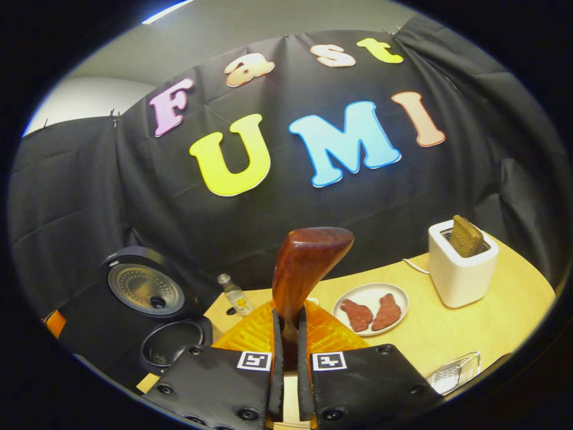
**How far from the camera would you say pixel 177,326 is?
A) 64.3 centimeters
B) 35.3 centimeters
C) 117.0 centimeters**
B

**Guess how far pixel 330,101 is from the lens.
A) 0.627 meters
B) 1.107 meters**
A

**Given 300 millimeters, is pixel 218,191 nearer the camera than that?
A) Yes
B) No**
B

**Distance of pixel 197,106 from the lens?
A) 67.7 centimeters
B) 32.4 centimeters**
A

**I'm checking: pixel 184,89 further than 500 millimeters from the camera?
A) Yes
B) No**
A

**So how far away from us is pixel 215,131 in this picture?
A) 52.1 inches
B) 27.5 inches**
B

